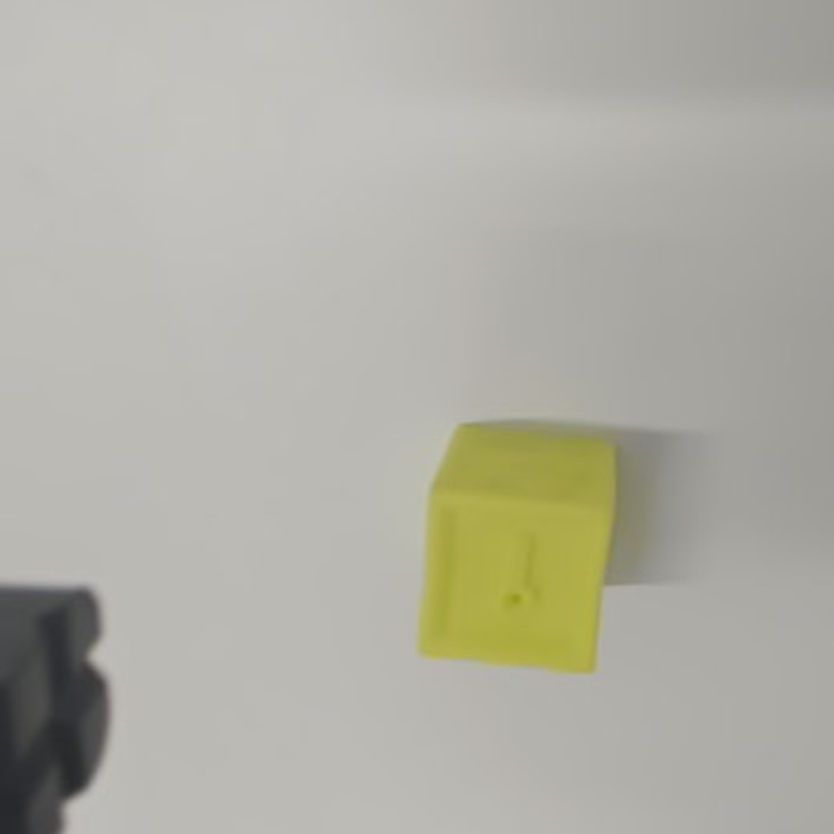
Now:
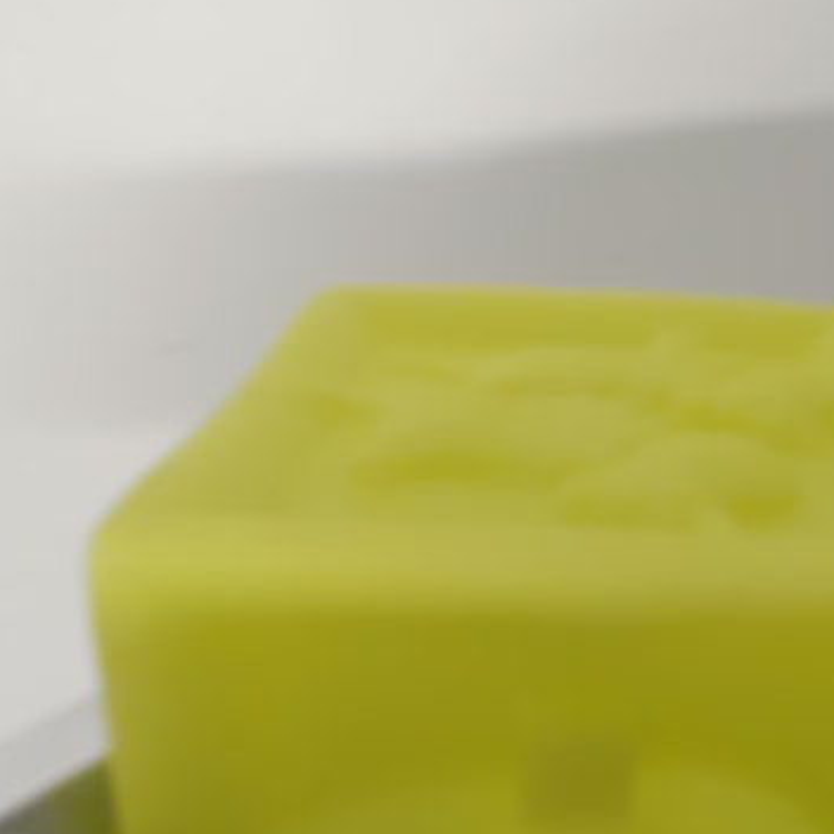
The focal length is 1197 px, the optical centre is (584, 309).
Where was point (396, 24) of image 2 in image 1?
[454, 364]
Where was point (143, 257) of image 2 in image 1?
[335, 452]
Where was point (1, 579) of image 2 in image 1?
[254, 592]
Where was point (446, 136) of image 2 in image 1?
[472, 410]
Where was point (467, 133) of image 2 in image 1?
[481, 409]
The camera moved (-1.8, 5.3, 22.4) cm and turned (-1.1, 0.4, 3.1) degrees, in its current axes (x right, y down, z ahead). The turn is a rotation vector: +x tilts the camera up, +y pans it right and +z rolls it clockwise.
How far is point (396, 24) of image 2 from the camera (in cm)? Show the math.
Same point in image 1: (454, 364)
Lens distortion: small
Without the rotation = (454, 364) rotated by (1.1, -0.4, -3.1) degrees = (448, 348)
Shift in y = 348 - 24 = 324 px
Pixels from centre = 348 - 309 = 39 px
Depth = (focal length × move down - pixels from centre × move ahead) / shift = (1197 × 5.3 - 39 × 22.4) / 324 = (6344.1 - 873.6) / 324 = 5470.5 / 324 = 16.9 cm
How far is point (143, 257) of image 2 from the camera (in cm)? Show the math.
Same point in image 1: (335, 452)
Lens distortion: small
Without the rotation = (335, 452) rotated by (1.1, -0.4, -3.1) degrees = (334, 442)
Shift in x = 334 - 143 = 191 px
Pixels from centre = 334 - 584 = -250 px
Depth = (focal length × move right - pixels from centre × move ahead) / shift = (1197 × (-1.8) - (-250) × 22.4) / 191 = (-2154.6 - (-5600)) / 191 = 3445.4 / 191 = 18.0 cm
